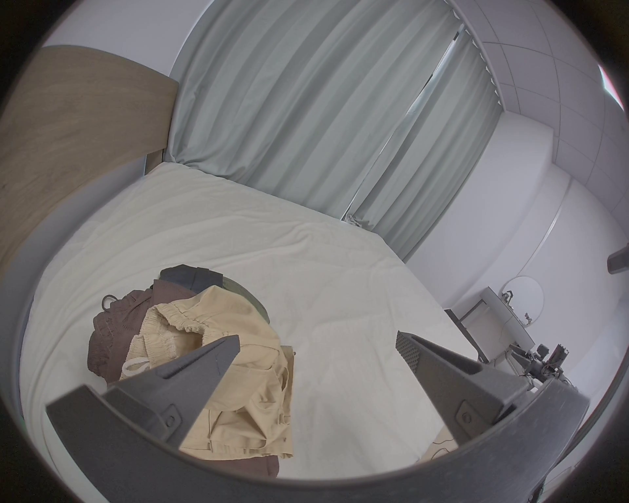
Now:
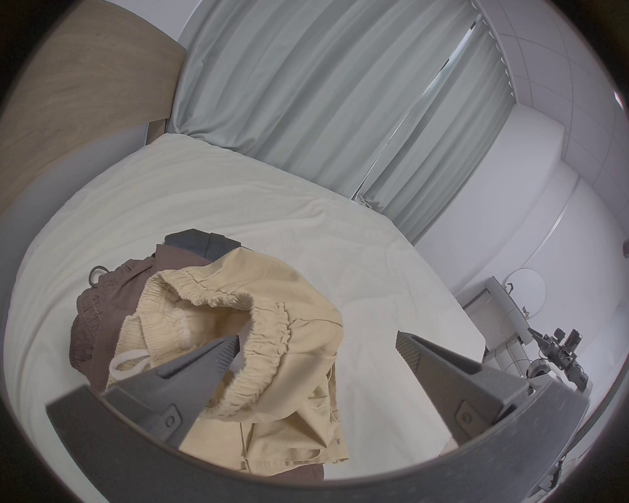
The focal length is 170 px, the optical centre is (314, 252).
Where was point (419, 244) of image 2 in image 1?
[411, 260]
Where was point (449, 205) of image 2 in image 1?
[441, 218]
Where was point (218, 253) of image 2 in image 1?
[201, 286]
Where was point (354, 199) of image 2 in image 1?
[344, 220]
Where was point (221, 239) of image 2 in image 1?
[205, 272]
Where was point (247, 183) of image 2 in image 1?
[235, 213]
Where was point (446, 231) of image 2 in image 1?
[439, 245]
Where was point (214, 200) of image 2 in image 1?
[203, 233]
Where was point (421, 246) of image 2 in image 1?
[414, 261]
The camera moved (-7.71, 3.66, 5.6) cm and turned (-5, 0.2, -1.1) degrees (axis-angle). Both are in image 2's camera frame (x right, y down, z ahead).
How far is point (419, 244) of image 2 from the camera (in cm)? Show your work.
In image 1: (411, 260)
Lens distortion: too large to triangulate
Depth ≈ 212.8 cm
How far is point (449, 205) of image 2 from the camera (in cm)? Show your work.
In image 1: (441, 218)
Lens distortion: too large to triangulate
Depth ≈ 178.8 cm
